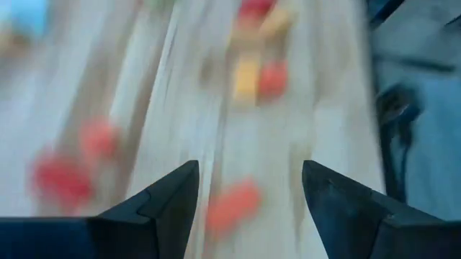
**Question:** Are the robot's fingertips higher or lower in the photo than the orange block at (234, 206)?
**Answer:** higher

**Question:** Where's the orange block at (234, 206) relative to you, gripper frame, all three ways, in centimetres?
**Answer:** left by 0.8, down by 11.0, forward by 11.8

